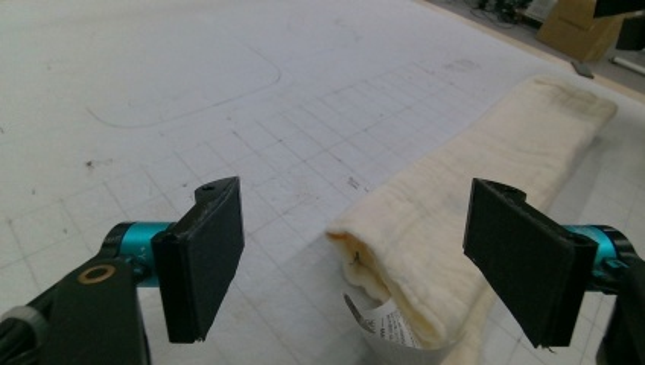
Q1. What is the depth value of pixel (47, 231), in millimetres? Format: JSON
A1. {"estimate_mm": 148}

Q2. How far is pixel (206, 344) beyond pixel (200, 230) as seen from the camera, in millimetres? Format: JSON
A2. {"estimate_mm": 55}

Q3. Guess how far pixel (568, 23) is from the lens. [millimetres] Format: JSON
A3. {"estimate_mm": 2526}

Q4. Say the depth of pixel (521, 101). [millimetres] Format: JSON
A4. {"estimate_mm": 278}

